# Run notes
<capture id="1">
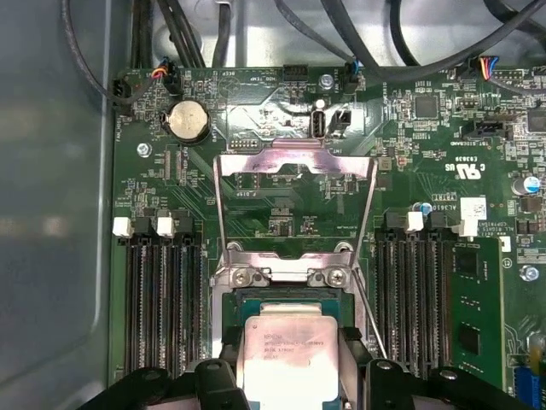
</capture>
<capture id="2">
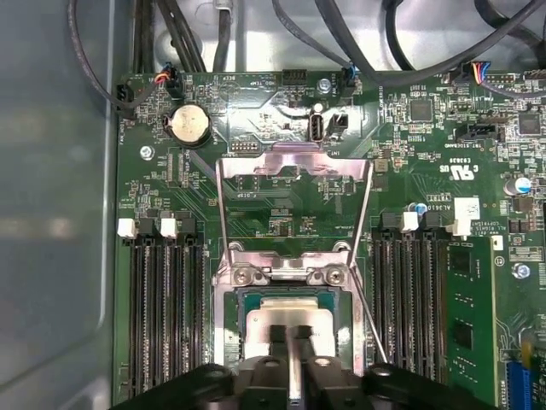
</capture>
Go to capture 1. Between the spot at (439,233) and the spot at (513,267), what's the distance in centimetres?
4.4 centimeters
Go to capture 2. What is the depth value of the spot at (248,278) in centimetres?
16.9 centimeters
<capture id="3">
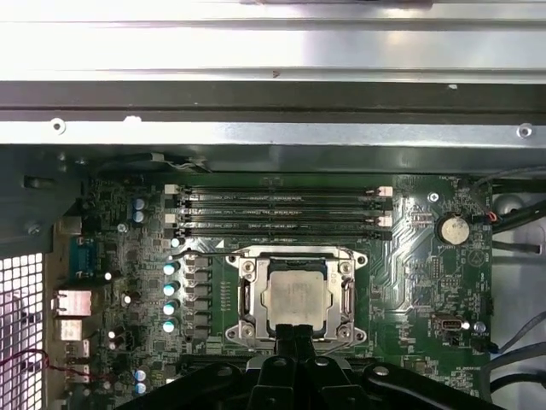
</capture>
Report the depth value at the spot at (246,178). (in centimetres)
24.7 centimeters
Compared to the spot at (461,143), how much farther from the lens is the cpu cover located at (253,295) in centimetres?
14.2 centimeters
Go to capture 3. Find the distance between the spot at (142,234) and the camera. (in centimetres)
24.9 centimeters
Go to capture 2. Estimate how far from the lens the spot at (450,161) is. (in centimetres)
17.8 centimeters
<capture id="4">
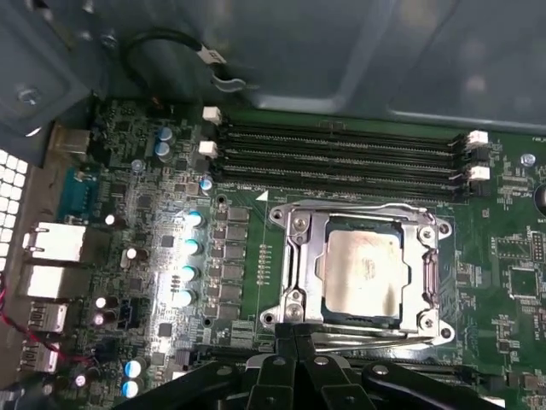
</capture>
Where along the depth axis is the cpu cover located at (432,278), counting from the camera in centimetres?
17.8 centimeters
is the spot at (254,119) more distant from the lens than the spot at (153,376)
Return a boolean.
true
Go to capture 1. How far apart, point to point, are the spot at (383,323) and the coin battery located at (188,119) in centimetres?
13.9 centimeters
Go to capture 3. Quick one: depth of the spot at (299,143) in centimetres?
9.9 centimeters
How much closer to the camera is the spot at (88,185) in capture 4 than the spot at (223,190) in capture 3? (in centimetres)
6.2 centimeters
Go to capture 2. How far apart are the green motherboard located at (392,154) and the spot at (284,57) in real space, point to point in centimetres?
8.3 centimeters
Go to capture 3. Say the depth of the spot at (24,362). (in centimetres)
19.8 centimeters
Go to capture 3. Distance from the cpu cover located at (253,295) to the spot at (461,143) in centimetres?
17.6 centimeters
